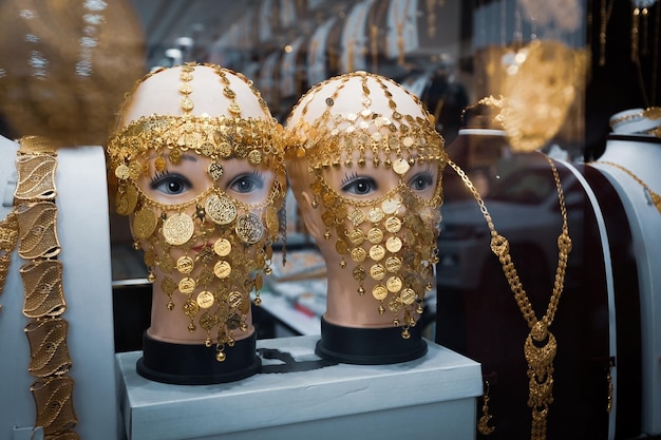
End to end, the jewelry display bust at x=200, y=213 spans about 35 centimetres.
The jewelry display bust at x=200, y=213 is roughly 17 centimetres across.
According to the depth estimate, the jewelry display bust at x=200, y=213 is 111 centimetres from the camera.
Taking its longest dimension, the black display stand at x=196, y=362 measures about 14 centimetres.
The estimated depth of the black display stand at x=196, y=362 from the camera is 115 centimetres.
